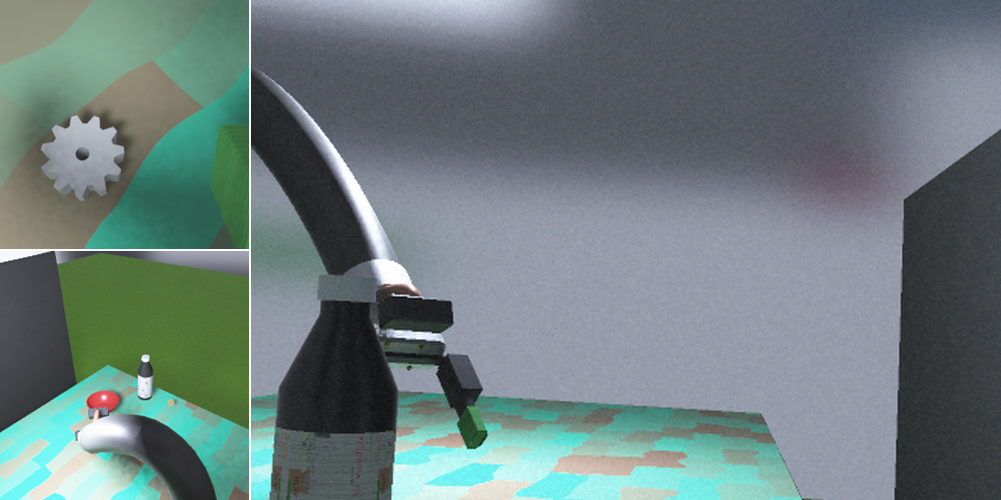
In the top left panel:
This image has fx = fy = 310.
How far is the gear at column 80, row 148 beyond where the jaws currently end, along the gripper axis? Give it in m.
0.050 meters.

